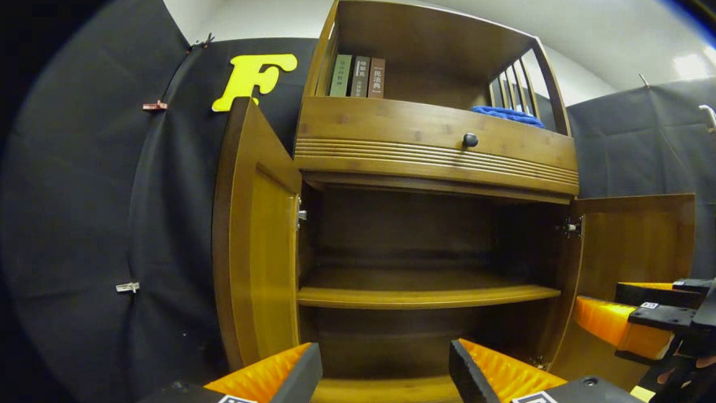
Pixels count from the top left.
Query: In terms of distance to the camera, which is greater: the point at (257, 381) or the point at (195, 154)?
A: the point at (195, 154)
B: the point at (257, 381)
Result: A
Query: Guess how far the point at (355, 90) is from the lens.
A: 55.8in
B: 5.7in
C: 26.1in
D: 12.2in
Result: C
Query: The point at (486, 387) vs the point at (214, 343), which is nearer the lens?
A: the point at (486, 387)
B: the point at (214, 343)
Result: A
Query: Tell me the distance from the viewpoint to the point at (190, 273).
A: 49.5in
B: 29.9in
C: 81.9in
Result: B
Query: need distance the point at (190, 273) to the point at (331, 46)
A: 36.5in
B: 17.1in
Result: A
